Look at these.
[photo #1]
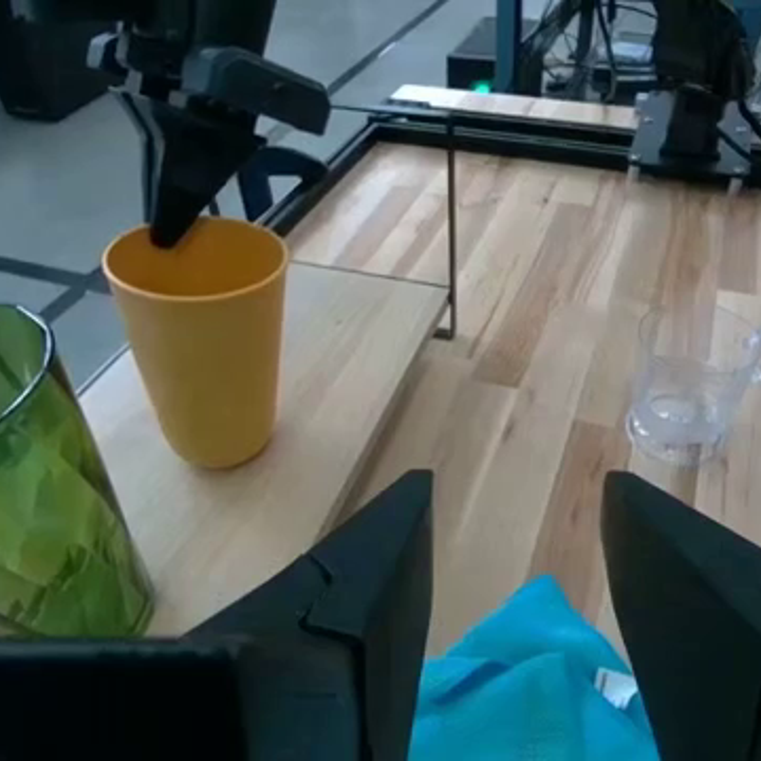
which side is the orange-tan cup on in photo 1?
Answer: left
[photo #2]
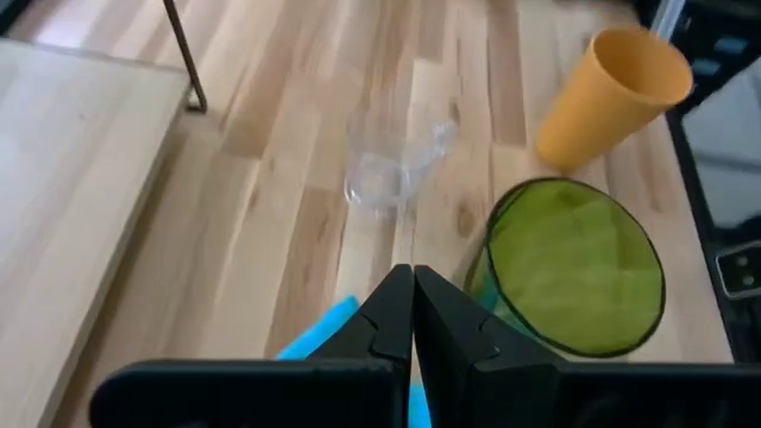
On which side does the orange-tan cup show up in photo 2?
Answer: right
